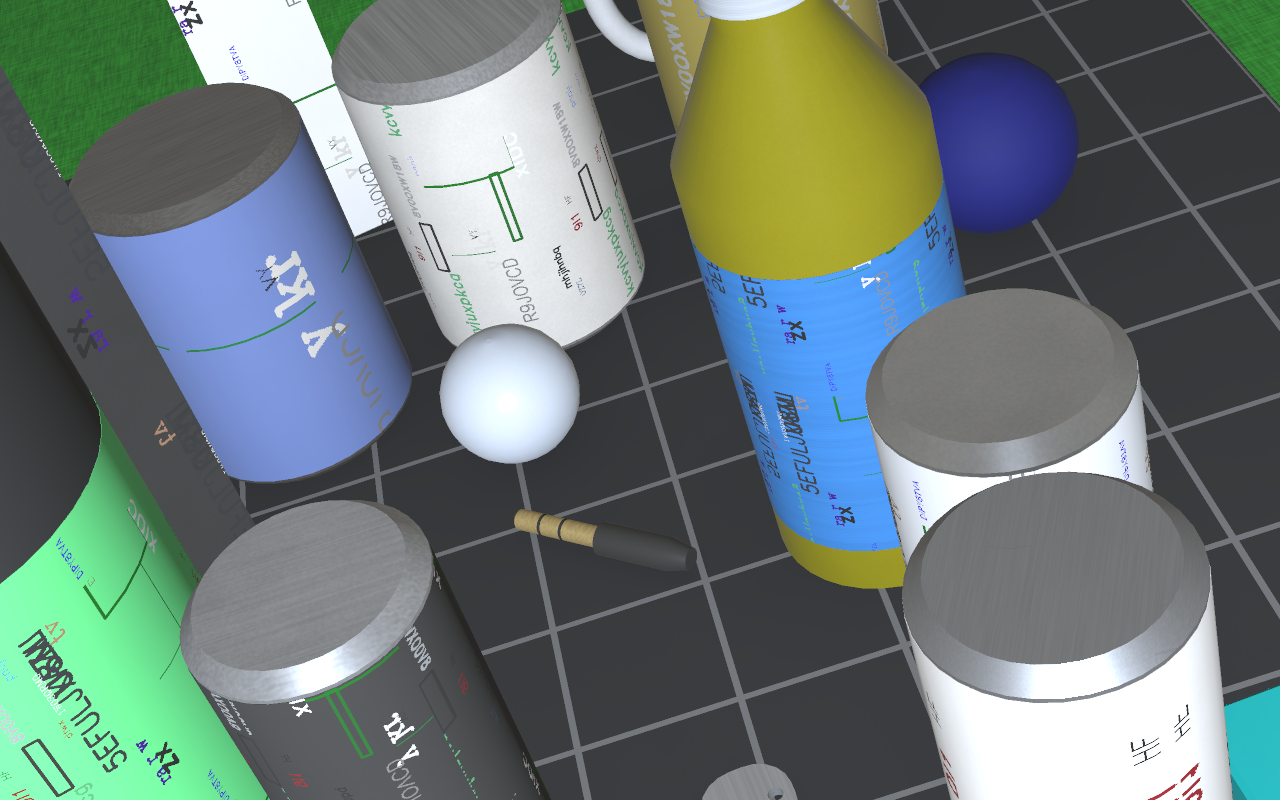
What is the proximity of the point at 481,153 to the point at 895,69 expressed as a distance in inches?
6.53

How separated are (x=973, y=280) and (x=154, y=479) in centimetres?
25.9

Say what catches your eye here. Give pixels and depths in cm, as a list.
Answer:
- can (247, 279): 56.6 cm

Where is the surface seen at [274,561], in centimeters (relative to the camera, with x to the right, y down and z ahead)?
(-7.3, 3.2, 38.7)

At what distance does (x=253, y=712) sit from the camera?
0.368 metres

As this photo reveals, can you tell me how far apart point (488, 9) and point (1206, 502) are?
25.7cm

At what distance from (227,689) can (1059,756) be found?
156mm

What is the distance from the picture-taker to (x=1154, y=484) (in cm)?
52.4

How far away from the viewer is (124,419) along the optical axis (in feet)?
1.646

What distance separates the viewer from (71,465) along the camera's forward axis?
38.3 cm

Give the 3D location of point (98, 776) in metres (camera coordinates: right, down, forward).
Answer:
(-0.113, 0.079, 0.403)

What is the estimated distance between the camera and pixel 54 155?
253.0 centimetres

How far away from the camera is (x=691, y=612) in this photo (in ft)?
1.749

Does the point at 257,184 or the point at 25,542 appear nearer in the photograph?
the point at 25,542

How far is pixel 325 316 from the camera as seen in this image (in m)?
0.588

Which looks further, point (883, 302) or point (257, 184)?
point (257, 184)

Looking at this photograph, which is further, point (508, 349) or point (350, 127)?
point (350, 127)

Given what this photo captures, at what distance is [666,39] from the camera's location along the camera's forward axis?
0.602m
